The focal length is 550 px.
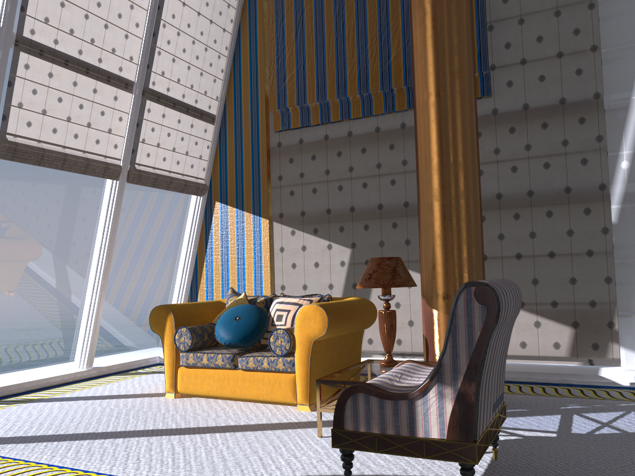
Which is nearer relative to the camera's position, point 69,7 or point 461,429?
point 461,429

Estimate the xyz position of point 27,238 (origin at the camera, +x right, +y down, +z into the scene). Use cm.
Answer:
(-1426, -23, 2600)

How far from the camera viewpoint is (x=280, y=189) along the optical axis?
6909mm

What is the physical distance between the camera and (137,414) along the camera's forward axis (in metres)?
4.25

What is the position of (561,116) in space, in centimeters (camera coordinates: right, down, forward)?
(233, -128, 552)

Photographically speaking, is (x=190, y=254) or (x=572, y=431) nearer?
(x=572, y=431)

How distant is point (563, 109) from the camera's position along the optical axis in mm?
5515

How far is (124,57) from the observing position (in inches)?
227

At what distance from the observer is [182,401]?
4.67m

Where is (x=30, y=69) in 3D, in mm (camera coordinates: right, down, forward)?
(-2668, -1553, 4902)

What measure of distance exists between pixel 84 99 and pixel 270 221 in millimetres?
2535

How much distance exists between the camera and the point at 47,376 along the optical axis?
572 centimetres

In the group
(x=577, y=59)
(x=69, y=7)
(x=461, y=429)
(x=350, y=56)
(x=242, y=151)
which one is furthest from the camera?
(x=242, y=151)

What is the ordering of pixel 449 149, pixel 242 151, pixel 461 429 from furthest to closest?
1. pixel 242 151
2. pixel 449 149
3. pixel 461 429

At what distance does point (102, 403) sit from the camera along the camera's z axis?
472 cm

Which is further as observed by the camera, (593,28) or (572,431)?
(593,28)

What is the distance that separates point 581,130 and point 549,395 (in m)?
2.64

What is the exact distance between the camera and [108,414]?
14.0 ft

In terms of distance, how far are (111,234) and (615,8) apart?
5.59 m

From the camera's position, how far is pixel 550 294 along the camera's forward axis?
5490 mm

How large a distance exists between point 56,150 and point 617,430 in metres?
5.20

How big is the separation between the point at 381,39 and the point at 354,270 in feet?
8.69

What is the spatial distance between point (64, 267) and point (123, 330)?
15.5 ft
